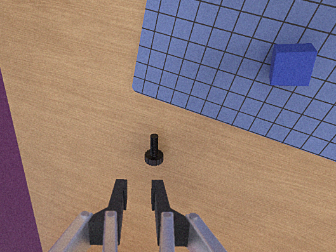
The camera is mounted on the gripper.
Within 3 centimeters, is the end effector aimed at the bolt at 154,153? Answer yes or no.
Answer:
No
does the gripper need to shift left to line up with the block at 292,64
Answer yes or no.
Answer:
No
The bolt at 154,153 — how far ahead of the fingertips along the approach axis? [cm]
Answer:
About 17.1 centimeters
Looking at the wrist camera feed, what's the up/down separation between the block at 292,64 and the gripper's pointing line? [cm]
Answer:
Up by 8.4 centimeters
The block at 292,64: still ahead of the fingertips after they advance 3 centimeters in the direction they face? Answer yes or no.
Answer:
Yes
